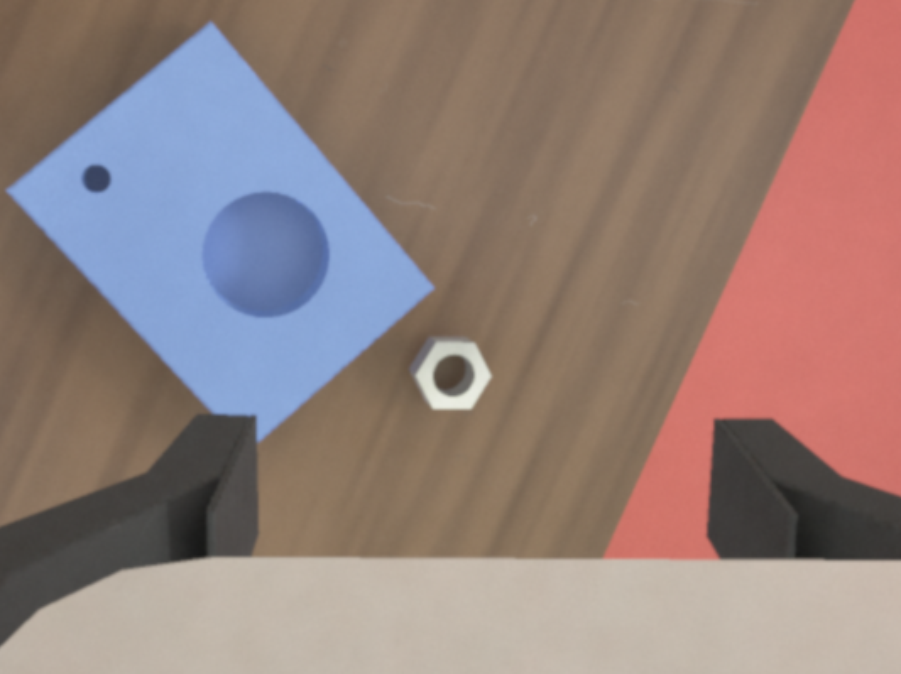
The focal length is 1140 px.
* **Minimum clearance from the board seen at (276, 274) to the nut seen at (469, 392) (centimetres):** 0.9 centimetres
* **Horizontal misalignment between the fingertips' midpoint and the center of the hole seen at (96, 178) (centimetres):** 6.9 centimetres
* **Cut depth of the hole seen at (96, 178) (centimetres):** 0.7 centimetres
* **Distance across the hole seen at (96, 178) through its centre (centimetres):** 0.5 centimetres
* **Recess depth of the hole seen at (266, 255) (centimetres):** 1.0 centimetres
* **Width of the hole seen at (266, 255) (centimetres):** 2.2 centimetres
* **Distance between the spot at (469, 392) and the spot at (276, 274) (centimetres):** 4.3 centimetres
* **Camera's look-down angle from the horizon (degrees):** 74 degrees
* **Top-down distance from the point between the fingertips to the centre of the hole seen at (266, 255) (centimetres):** 3.9 centimetres
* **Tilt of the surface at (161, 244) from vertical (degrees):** 90 degrees
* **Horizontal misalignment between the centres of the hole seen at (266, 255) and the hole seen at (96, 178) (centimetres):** 3.2 centimetres
